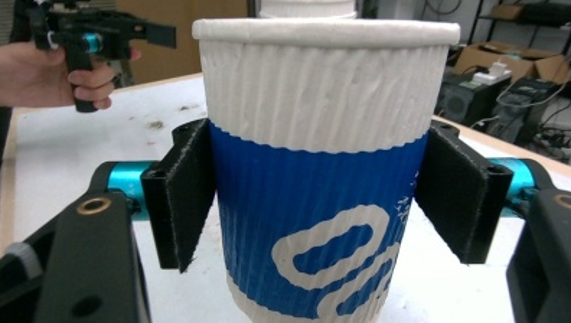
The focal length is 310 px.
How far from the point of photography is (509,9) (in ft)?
7.967

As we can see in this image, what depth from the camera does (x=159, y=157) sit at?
0.384 metres

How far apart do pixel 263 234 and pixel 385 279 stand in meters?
0.045

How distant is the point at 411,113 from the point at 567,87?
3073 mm

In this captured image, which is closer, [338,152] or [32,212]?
[338,152]

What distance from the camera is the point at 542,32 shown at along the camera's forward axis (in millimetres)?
2473

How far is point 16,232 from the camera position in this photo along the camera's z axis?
0.281 meters

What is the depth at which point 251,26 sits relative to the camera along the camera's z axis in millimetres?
60

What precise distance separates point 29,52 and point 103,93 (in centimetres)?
7.7

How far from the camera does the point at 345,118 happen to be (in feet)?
0.213

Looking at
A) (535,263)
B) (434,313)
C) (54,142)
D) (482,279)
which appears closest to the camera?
(535,263)

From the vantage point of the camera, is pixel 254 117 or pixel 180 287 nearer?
pixel 254 117

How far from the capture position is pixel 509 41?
270.1 cm

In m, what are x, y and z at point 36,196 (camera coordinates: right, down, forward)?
(-0.257, 0.036, 0.323)

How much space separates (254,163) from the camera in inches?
2.96

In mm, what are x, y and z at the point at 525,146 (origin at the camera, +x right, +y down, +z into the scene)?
(1248, -80, 1609)

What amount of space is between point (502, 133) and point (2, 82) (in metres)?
1.806

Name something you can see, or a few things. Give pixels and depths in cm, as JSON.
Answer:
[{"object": "ribbed white-and-blue paper cup", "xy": [320, 172], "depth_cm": 7.1}]
